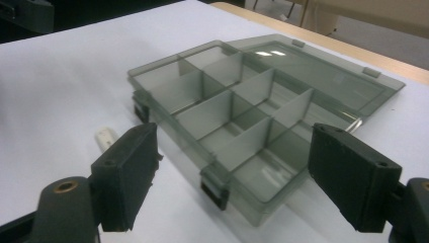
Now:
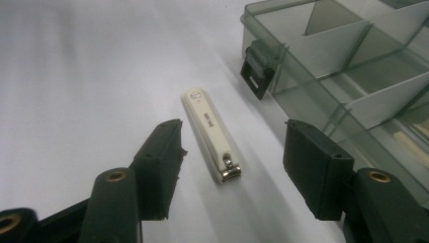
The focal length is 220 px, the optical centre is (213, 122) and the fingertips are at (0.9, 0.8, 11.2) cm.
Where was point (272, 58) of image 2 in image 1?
[146, 100]
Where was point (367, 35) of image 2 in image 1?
[204, 77]
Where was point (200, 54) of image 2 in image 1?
[108, 104]
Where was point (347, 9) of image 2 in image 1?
[191, 64]
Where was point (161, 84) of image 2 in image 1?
[78, 130]
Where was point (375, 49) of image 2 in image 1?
[215, 84]
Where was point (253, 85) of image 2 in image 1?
[142, 119]
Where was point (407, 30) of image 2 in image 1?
[236, 68]
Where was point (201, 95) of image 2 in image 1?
[106, 131]
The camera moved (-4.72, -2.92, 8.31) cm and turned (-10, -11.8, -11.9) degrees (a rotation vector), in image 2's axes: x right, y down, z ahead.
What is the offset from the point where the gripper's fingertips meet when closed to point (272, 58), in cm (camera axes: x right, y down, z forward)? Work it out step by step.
Match in image 1: (146, 100)
Lens distortion: small
With the camera's turn undone = (146, 100) rotated by (10, 11.8, 11.9) degrees = (201, 53)
Disparity in x = 201 − 272 = -71 px
Pixels from centre = 201 − 213 = -12 px
Depth = (focal length × move right − pixels from centre × move ahead) / disparity = (220 × (-4.72) − (-12) × 8.31) / (-71) = (-1038.4 − (-99.72)) / (-71) = -938.68 / (-71) = 13.2 cm
Right of the camera = (x − centre x) × depth / focal length = (272 − 213) × 13.2 / 220 = 3.5 cm
Down from the camera = (y − centre y) × depth / focal length = (58 − 122) × 13.2 / 220 = -3.8 cm
From the fingertips = (right, down, depth) − fingertips = (3.5, -3.8, 13.2) − (0.9, 0.8, 11.2) = (2.6, -4.6, 2.0) cm
Would the fingertips close on that exact spot? no
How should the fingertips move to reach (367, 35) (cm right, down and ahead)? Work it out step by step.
Match in image 1: (204, 77)
Lens distortion: small
With the camera's turn undone = (204, 77) rotated by (10, 11.8, 11.9) degrees = (265, 38)
Disparity in x = 265 − 367 = -102 px
Pixels from centre = 265 − 213 = 52 px
Depth = (focal length × move right − pixels from centre × move ahead) / disparity = (220 × (-4.72) − 52 × 8.31) / (-102) = (-1038.4 − 432.12) / (-102) = -1470.52 / (-102) = 14.4 cm
Right of the camera = (x − centre x) × depth / focal length = (367 − 213) × 14.4 / 220 = 10.1 cm
Down from the camera = (y − centre y) × depth / focal length = (35 − 122) × 14.4 / 220 = -5.7 cm
From the fingertips = (right, down, depth) − fingertips = (10.1, -5.7, 14.4) − (0.9, 0.8, 11.2) = (9.2, -6.5, 3.2) cm
Would the fingertips close on that exact spot? no
